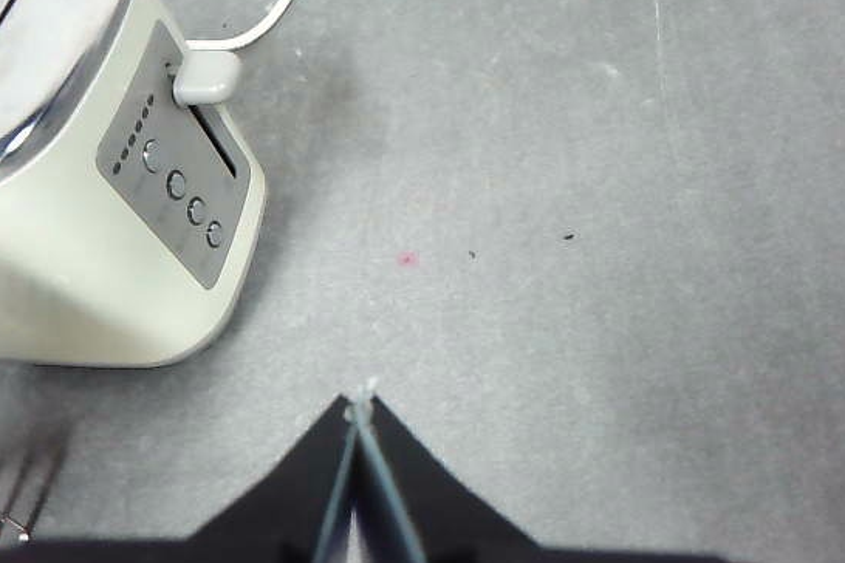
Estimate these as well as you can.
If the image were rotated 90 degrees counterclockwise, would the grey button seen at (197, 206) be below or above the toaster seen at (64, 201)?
above
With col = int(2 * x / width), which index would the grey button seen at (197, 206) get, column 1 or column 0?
column 0
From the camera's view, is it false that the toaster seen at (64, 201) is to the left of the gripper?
no
